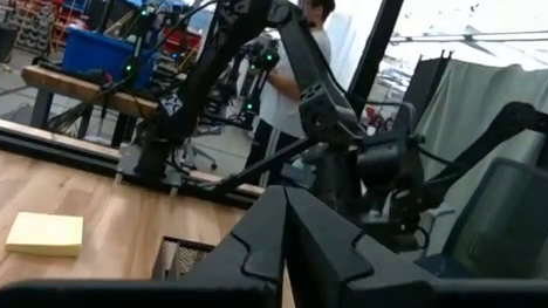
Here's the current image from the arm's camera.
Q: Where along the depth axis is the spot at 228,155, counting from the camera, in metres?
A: 3.85 metres
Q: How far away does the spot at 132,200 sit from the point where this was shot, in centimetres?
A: 65 centimetres
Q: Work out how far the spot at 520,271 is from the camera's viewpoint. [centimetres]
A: 189 centimetres
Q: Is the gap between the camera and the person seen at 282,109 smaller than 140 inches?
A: yes
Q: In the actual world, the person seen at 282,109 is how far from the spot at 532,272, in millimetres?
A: 1431 millimetres
